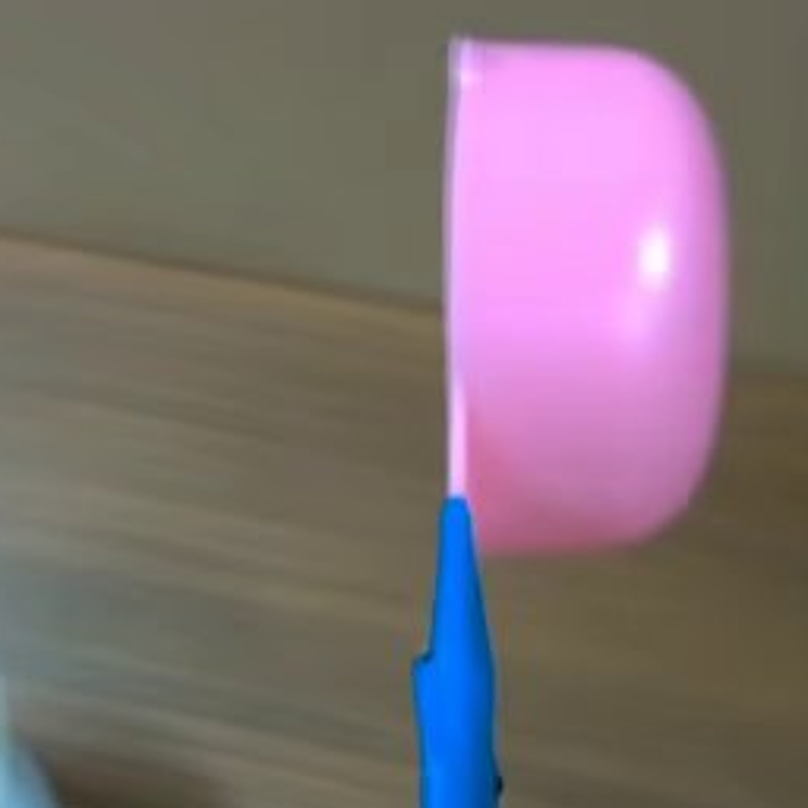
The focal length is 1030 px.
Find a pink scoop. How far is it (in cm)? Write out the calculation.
Pixel: (582, 175)
Edge pixels: (446, 296), (724, 296)
Span in the image = 724 - 446 = 278 px
Physical span ~ 3.5 cm
Depth = focal length * physical span / span in the image = 1030 * 3.5 / 278 = 13.0 cm
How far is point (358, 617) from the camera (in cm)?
41.6
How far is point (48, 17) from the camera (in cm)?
41.9
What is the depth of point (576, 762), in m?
0.39
